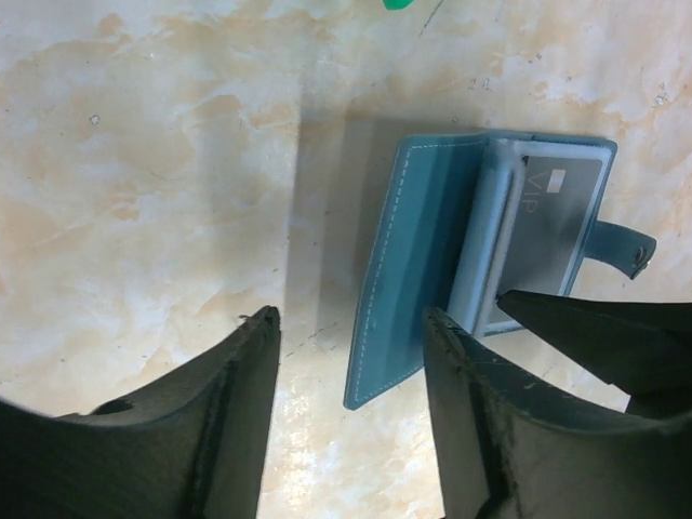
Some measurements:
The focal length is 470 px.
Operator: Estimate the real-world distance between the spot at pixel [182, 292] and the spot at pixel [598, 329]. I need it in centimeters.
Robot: Best guess: 17.1 cm.
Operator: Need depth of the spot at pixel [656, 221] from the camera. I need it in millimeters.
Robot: The spot at pixel [656, 221] sits about 275 mm away.
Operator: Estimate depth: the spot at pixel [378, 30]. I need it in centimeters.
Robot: Depth: 16.1 cm.
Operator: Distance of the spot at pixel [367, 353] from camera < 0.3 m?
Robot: Yes
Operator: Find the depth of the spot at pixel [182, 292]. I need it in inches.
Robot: Around 6.6 in.
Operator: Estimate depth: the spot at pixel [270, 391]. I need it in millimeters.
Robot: 127 mm or so.
